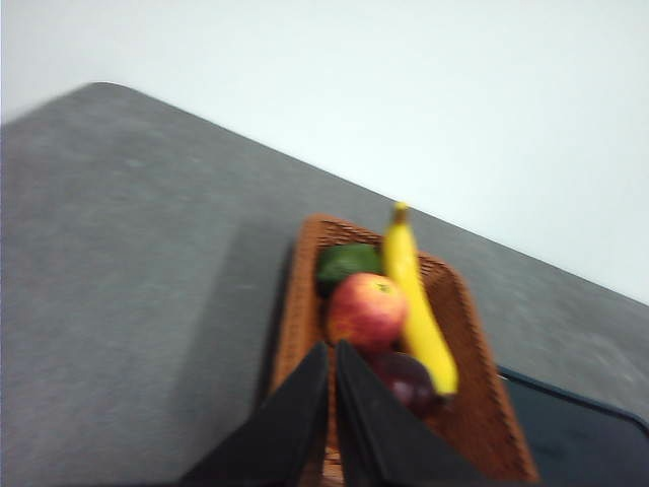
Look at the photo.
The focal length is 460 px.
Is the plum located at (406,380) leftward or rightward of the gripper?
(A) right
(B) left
A
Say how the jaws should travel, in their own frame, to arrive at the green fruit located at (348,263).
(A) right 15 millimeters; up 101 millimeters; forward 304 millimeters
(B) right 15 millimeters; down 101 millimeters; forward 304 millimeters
B
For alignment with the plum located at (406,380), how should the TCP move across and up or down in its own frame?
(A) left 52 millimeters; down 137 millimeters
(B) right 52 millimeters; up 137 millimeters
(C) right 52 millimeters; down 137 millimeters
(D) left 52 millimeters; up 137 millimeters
C
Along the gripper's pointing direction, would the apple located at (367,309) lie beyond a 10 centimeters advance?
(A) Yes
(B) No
A
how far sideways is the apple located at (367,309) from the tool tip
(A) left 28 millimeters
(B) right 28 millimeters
B
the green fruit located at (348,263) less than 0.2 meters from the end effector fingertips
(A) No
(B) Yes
A
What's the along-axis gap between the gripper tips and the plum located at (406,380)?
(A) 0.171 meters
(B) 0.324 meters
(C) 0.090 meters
A
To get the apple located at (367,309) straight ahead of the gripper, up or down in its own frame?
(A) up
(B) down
B
